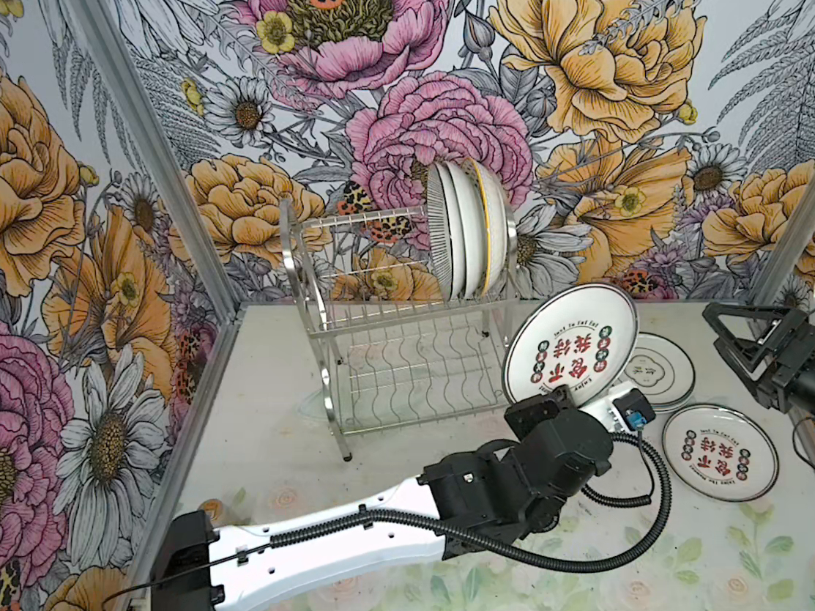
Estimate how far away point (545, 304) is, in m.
0.77
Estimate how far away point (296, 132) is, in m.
0.97
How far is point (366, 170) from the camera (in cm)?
102.8
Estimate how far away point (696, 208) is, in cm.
109.4
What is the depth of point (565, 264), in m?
1.21
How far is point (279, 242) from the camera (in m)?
1.14
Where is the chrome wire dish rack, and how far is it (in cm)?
(354, 228), 112.6 cm
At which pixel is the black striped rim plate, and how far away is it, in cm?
(443, 207), 72.3 cm
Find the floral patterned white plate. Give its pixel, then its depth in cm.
(710, 446), 100.8 cm
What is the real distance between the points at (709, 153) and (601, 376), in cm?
59.1
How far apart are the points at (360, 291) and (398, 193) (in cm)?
27.3
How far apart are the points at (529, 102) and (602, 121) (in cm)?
13.3
